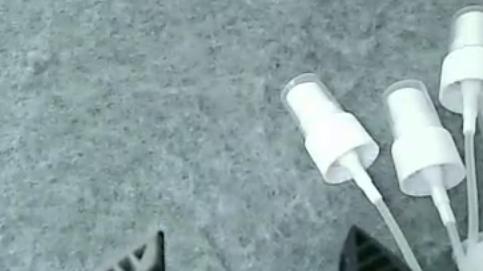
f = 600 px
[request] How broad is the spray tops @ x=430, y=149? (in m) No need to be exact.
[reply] 0.02 metres
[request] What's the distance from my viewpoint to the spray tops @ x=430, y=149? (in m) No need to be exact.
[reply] 0.19 metres
